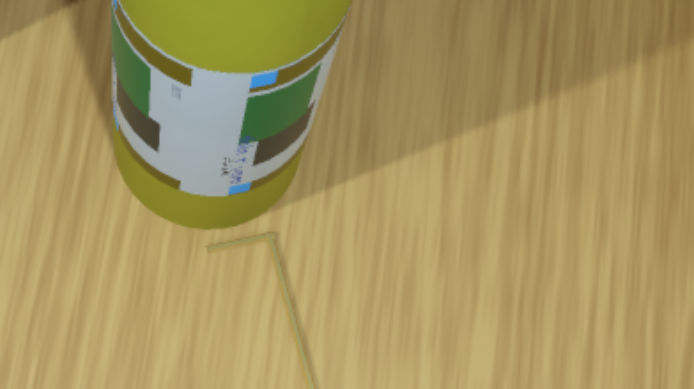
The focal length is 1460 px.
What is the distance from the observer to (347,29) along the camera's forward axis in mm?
615

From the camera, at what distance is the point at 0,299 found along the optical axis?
555mm

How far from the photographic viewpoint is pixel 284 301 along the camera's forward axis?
0.57 meters

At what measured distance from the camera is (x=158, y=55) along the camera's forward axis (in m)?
0.44

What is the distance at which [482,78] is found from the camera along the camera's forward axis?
616 millimetres

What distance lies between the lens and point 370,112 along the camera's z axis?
60.3 cm

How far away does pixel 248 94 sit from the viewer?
17.81 inches
